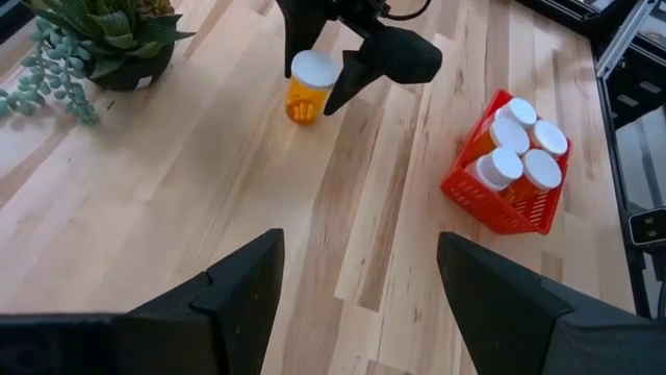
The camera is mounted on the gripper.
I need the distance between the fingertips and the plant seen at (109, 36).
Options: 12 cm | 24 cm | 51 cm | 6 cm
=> 24 cm
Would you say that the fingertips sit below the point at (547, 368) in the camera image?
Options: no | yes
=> no
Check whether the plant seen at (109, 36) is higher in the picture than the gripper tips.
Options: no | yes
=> yes
